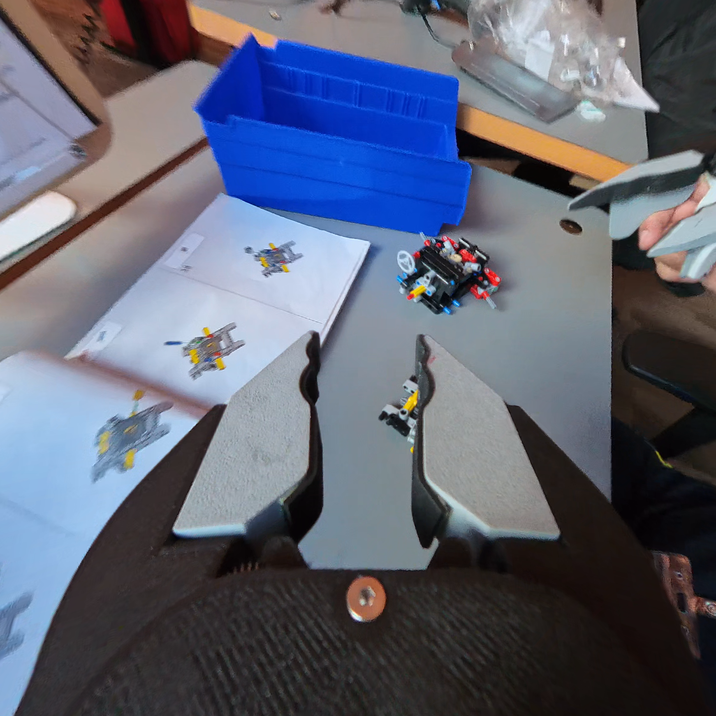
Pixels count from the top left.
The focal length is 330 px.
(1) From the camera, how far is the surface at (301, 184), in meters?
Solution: 0.390 m.
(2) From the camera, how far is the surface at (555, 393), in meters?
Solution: 0.331 m.
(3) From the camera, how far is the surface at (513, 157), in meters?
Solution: 0.548 m.
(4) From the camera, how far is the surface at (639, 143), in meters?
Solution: 0.502 m.
